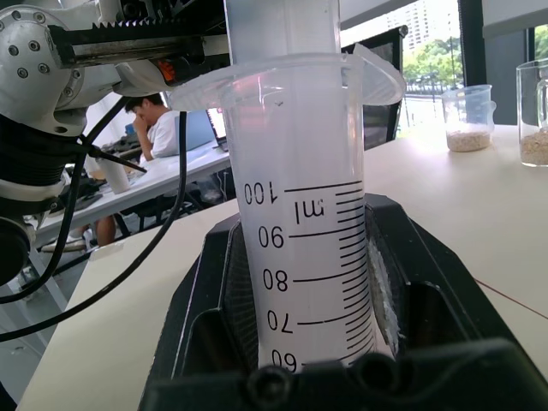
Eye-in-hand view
In camera coordinates, point (26, 97) has a depth of 18.4 cm.
The distance of point (288, 324) from point (228, 88) is about 5.6 cm.
The picture puts point (70, 151) at a depth of 22.2 cm.
The camera depth at point (312, 346) is 7.9 cm.
From the camera's viewpoint, the closer of point (128, 241) and point (228, 88) is point (228, 88).
The range from the camera to point (336, 135) is 7.3 cm.
Looking through the camera, point (288, 324) is about 7.9 cm away.
